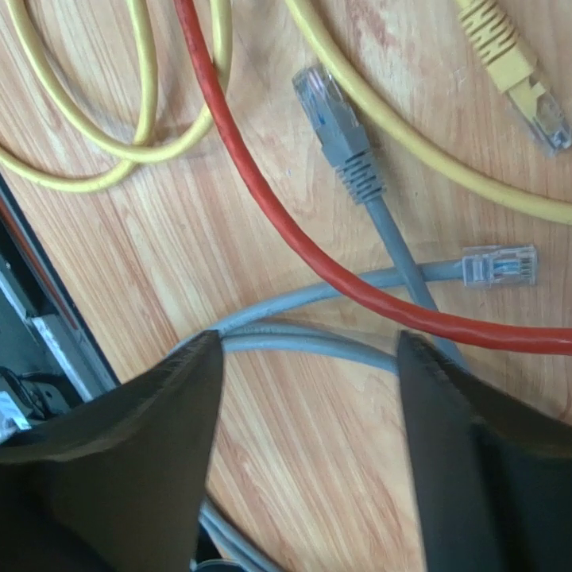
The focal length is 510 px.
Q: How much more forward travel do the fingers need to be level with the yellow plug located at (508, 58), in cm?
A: 4.9 centimeters
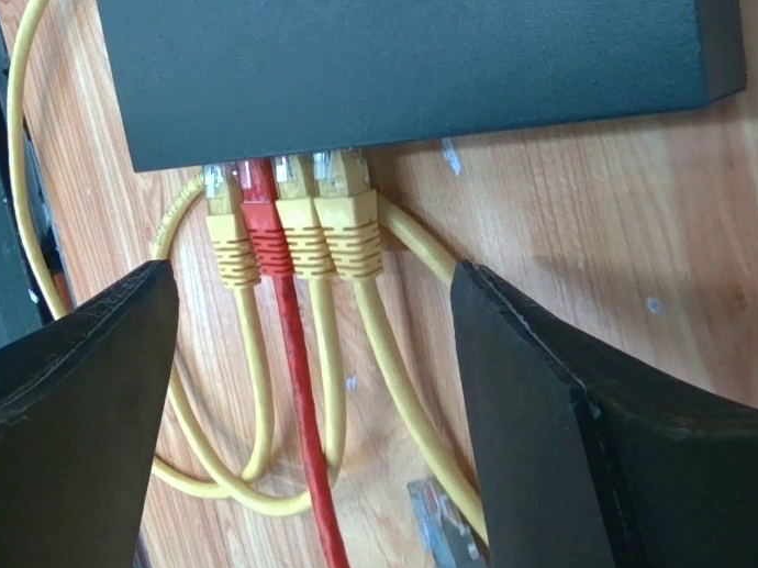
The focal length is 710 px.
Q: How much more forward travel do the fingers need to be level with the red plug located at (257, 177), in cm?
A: 4.3 centimeters
